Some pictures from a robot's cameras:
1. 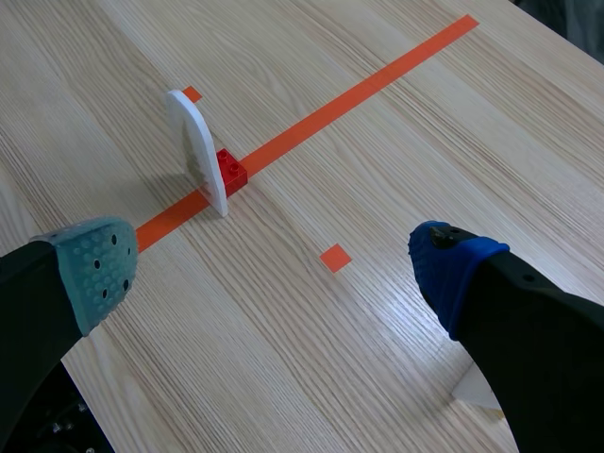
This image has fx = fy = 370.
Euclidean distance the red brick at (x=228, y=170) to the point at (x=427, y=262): 9.6 inches
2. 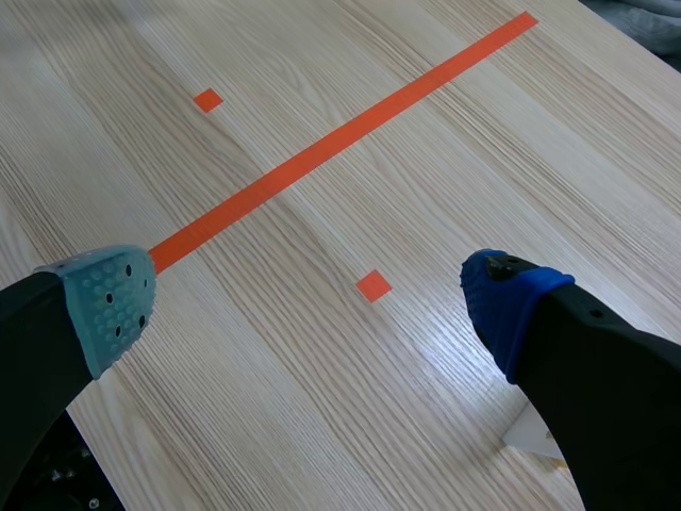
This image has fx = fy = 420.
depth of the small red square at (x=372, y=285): 12.2 inches
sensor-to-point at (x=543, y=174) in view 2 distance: 14.1 inches
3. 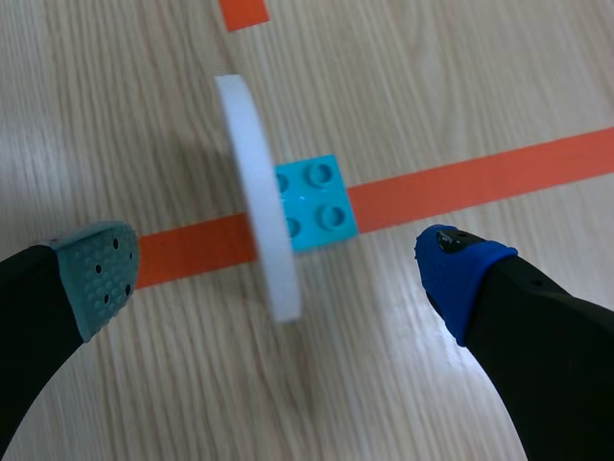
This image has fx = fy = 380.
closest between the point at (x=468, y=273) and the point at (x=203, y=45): the point at (x=468, y=273)
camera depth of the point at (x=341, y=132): 6.4 inches
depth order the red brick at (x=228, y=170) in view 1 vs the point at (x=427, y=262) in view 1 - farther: the red brick at (x=228, y=170) in view 1
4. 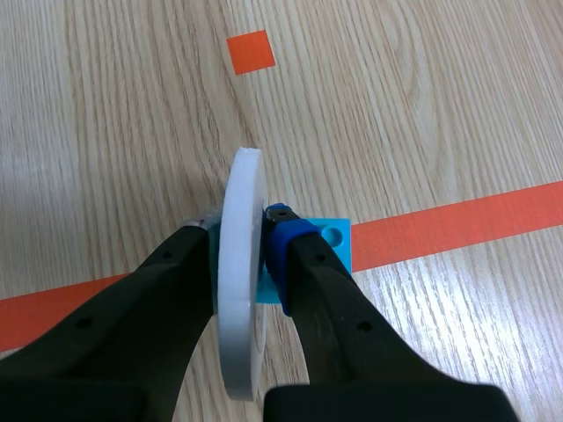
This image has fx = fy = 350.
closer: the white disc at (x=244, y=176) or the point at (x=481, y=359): the white disc at (x=244, y=176)
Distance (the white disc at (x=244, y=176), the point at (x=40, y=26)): 6.0 inches
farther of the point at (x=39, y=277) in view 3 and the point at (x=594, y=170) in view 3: the point at (x=594, y=170) in view 3
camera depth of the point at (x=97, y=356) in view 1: 10.6 inches
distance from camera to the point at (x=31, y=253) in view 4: 5.7 inches
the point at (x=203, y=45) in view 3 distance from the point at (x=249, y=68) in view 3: 0.9 inches
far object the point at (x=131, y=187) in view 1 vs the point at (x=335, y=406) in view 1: the point at (x=131, y=187) in view 1
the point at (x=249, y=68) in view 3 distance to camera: 6.5 inches
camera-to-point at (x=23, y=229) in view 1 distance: 11.9 inches
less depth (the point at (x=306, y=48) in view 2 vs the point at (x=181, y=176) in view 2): the point at (x=181, y=176) in view 2
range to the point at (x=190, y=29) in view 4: 6.6 inches
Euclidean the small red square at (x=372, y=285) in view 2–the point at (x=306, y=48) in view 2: 9.5 inches
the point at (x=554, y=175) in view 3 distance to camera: 6.5 inches
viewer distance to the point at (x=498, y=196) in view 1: 13.5 inches
